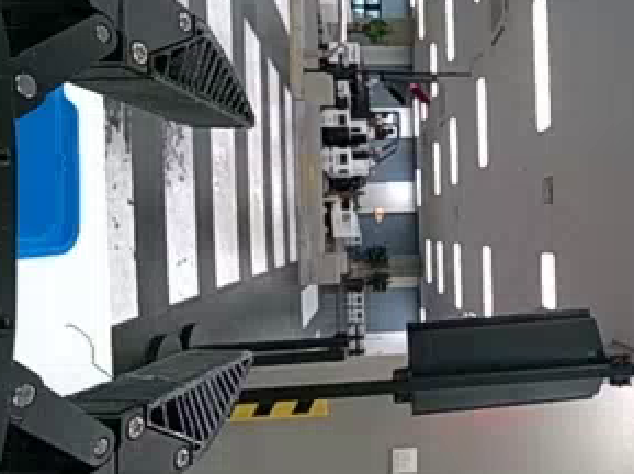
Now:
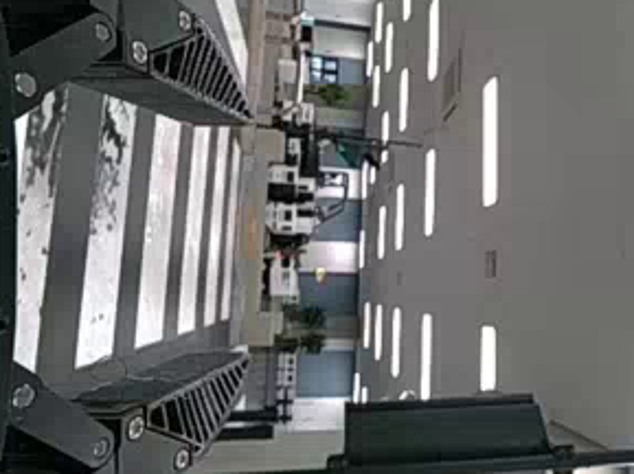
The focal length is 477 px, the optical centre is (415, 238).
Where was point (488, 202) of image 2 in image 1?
[541, 128]
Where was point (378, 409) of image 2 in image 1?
[438, 327]
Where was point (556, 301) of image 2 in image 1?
[615, 222]
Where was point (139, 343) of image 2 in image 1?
[220, 283]
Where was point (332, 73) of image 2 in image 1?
[375, 8]
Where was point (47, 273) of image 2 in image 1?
[134, 221]
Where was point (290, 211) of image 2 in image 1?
[345, 154]
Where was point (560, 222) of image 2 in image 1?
[618, 140]
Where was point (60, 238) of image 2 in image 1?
[140, 190]
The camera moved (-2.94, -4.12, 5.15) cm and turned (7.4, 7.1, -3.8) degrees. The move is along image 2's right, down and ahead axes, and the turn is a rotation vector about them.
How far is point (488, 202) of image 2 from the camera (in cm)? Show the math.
Match in image 1: (541, 128)
Lens distortion: small
With the camera's turn undone = (541, 128) rotated by (-7.4, -7.1, 3.8) degrees = (482, 200)
Parallax in x = 482 − 488 = -6 px, too small to triangulate
Estimated depth ≈ 443.9 cm
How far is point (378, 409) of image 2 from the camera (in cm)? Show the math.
Match in image 1: (438, 327)
Lens distortion: small
With the camera's turn undone = (438, 327) rotated by (-7.4, -7.1, 3.8) degrees = (370, 392)
Parallax in y = 392 − 409 = -17 px
Pixels from centre = 392 − 238 = 154 px
Depth = (focal length × move down − pixels from centre × move ahead) ÷ parallax = (477 × (-4.12) − 154 × 5.15) ÷ (-17) = (-1965.24 − 793.1) ÷ (-17) = -2758.34 ÷ (-17) = 162.3 cm
